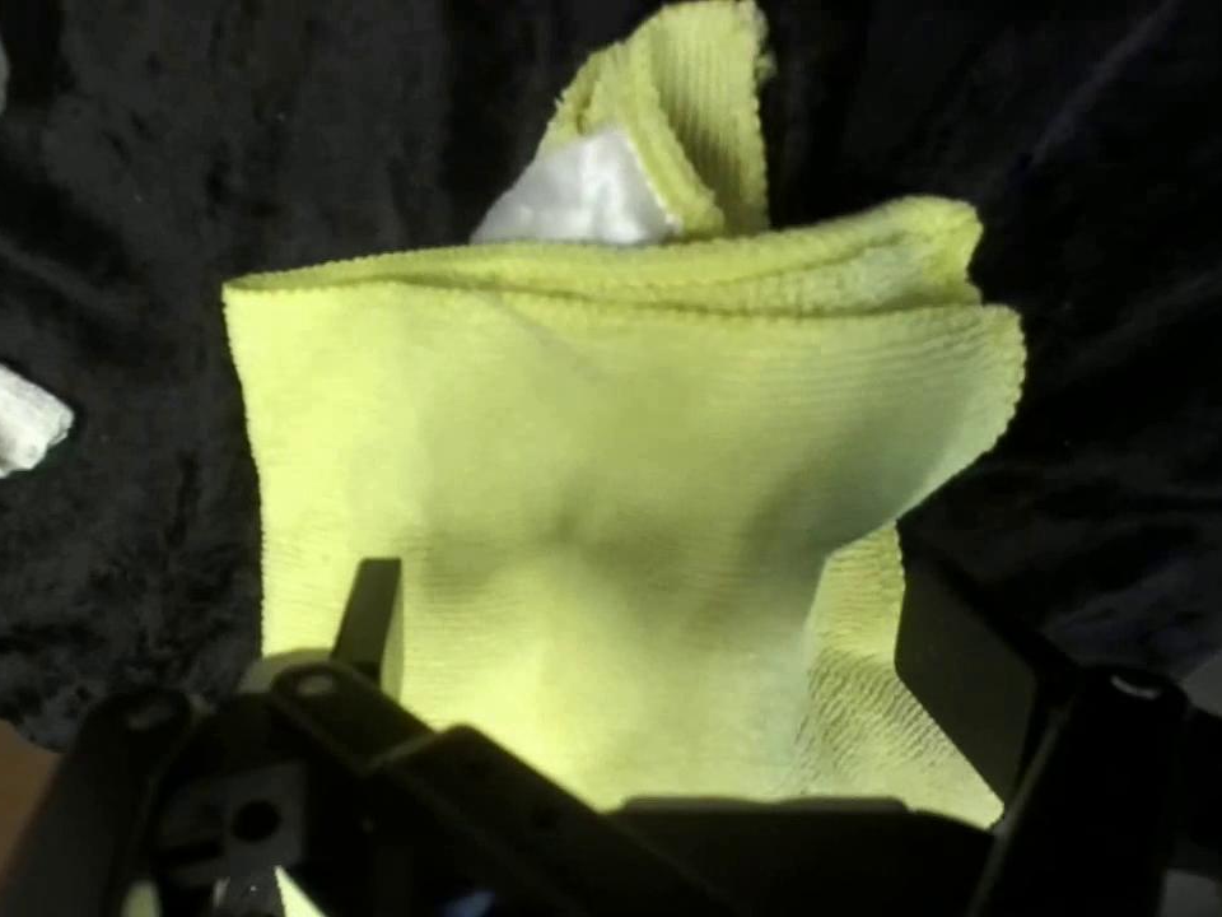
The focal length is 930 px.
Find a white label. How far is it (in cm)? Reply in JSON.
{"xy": [582, 190], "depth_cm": 14.1}
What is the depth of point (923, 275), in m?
0.136
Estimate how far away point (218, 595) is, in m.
0.230
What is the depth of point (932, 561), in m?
0.153
